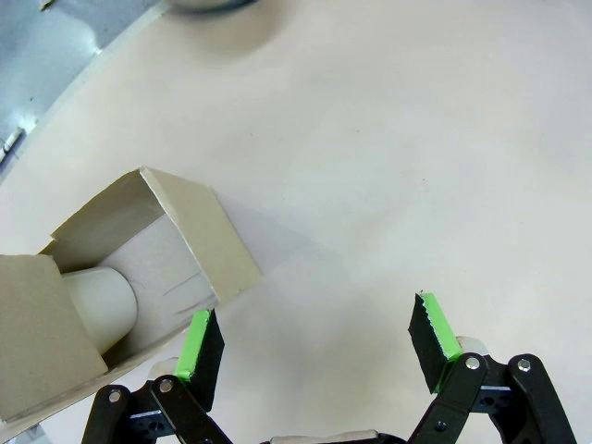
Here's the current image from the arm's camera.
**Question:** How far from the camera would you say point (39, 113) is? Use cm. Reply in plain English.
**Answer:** From the lens, point (39, 113) is about 140.7 cm away.

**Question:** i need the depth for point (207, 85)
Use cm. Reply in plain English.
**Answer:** The camera sees point (207, 85) at a depth of 25.6 cm.

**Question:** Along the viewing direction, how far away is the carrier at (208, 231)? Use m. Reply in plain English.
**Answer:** The carrier at (208, 231) lies at roughly 0.192 m from the camera.

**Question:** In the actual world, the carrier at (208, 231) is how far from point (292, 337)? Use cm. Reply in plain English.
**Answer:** The segment joining the carrier at (208, 231) and point (292, 337) has a length of 10.1 cm.

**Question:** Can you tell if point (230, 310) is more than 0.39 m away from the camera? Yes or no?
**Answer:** No

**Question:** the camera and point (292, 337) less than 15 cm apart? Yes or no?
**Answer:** No

